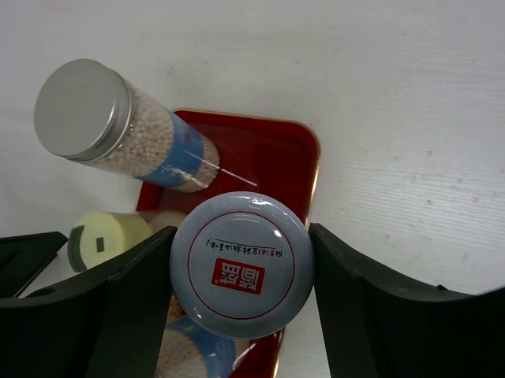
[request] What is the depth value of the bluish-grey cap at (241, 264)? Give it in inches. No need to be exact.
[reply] 5 in
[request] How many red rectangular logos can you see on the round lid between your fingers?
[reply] There is one red rectangular logo on the lid.
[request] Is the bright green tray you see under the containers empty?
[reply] The tray is red, and it isn't empty.
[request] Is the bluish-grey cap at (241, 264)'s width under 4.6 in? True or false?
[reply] true
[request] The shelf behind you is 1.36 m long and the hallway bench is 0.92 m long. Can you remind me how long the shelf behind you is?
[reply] The shelf behind me is 1.36 m long.
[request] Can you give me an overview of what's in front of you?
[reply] I see a red tray on a pale surface, with clear jars of small beige pellets on and beside it. A round, light grey lid with a red logo is between my black gripper fingers, and a container with a pale yellow cap is off to the left.
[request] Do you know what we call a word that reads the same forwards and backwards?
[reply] A word that reads the same both ways is called a palindrome.
